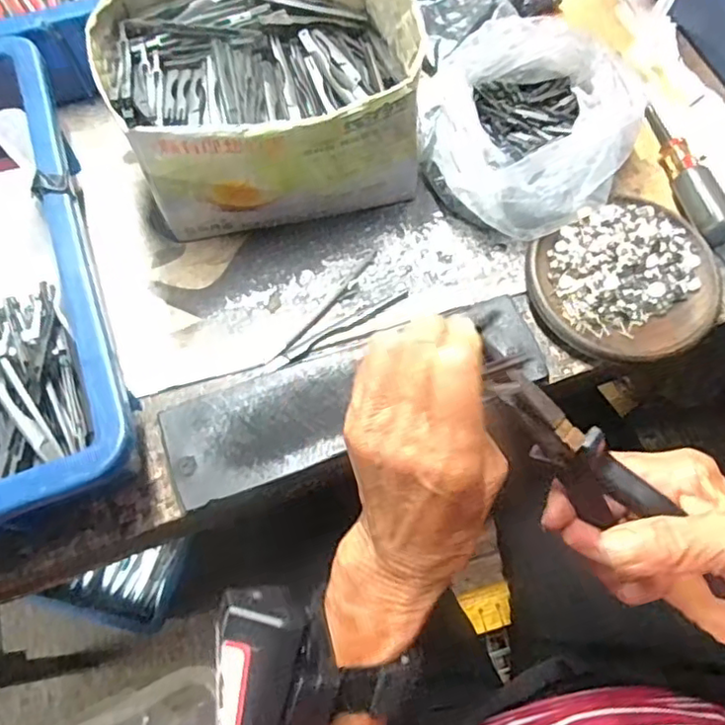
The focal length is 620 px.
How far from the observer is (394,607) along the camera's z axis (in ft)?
0.863

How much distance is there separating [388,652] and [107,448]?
14.9 centimetres

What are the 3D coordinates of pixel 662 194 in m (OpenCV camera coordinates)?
(0.199, -0.112, 0.405)

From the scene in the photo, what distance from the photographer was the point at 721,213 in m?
0.379

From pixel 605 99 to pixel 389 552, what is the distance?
32.2cm

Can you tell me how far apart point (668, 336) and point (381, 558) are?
21.9 cm

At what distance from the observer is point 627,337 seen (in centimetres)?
36.2

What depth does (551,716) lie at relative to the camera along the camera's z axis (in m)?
0.330

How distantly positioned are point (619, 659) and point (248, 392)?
27.2cm

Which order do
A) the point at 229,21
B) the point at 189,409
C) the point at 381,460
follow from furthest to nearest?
the point at 229,21
the point at 189,409
the point at 381,460

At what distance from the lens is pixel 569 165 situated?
385mm

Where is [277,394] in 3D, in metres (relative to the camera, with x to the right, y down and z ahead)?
(-0.048, 0.018, 0.346)

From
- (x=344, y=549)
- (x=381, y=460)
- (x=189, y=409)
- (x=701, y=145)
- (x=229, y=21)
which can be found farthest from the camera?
(x=701, y=145)

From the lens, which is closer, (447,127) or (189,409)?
(189,409)

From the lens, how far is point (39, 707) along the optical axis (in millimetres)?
852

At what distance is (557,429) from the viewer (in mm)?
268

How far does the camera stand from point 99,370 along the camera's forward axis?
11.34 inches

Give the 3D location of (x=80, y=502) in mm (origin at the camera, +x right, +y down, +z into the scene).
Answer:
(-152, 75, 336)

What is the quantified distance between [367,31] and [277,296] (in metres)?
0.191

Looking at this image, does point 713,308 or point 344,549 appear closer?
point 344,549

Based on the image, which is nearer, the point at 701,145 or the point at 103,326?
the point at 103,326

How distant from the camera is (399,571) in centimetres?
26.3

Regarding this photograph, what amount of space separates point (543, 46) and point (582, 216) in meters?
0.111
